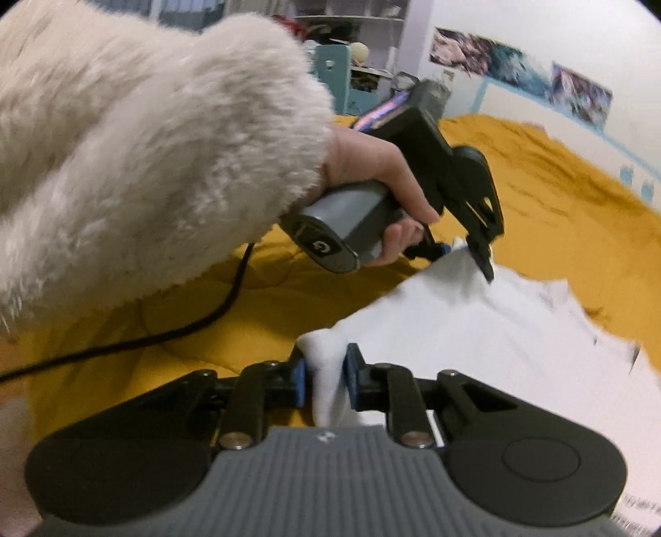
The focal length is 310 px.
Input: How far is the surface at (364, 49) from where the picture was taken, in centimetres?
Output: 155.3 centimetres
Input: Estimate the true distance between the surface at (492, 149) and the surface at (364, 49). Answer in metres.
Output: 1.078 metres
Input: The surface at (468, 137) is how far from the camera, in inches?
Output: 46.9 inches
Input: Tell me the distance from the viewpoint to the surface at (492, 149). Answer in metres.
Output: 1.157 metres
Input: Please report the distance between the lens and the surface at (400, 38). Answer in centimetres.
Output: 155.4 centimetres
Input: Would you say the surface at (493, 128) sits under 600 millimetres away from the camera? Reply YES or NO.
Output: NO
